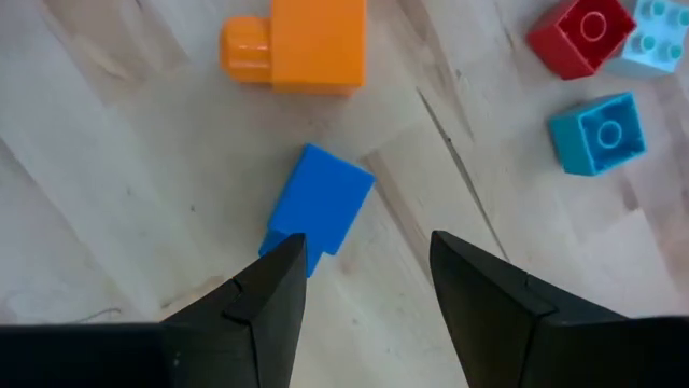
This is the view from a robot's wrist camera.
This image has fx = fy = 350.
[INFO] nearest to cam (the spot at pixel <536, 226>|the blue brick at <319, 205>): The blue brick at <319, 205>
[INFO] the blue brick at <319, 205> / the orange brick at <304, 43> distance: 0.06 m
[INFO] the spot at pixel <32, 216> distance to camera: 0.16 m
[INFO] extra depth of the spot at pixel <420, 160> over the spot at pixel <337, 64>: 0.04 m
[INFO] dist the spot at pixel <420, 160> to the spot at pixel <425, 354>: 0.11 m
